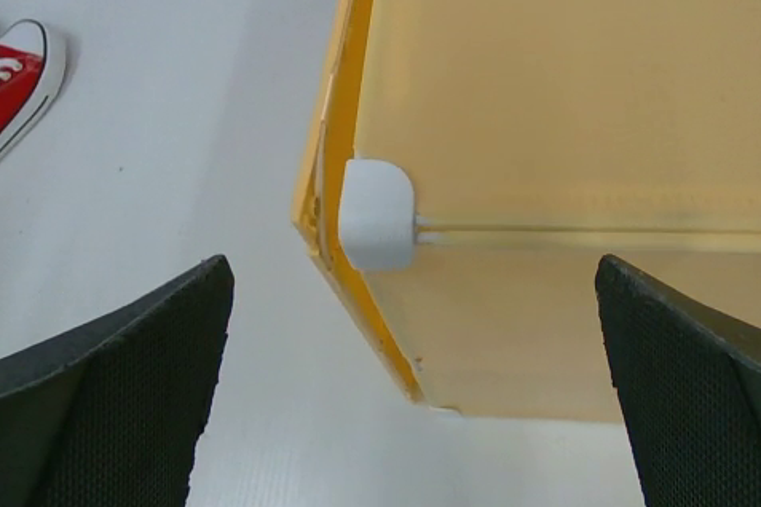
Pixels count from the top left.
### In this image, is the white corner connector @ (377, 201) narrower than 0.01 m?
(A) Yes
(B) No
B

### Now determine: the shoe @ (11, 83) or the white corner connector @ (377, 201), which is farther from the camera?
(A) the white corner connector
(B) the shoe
B

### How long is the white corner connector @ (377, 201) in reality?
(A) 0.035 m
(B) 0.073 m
A

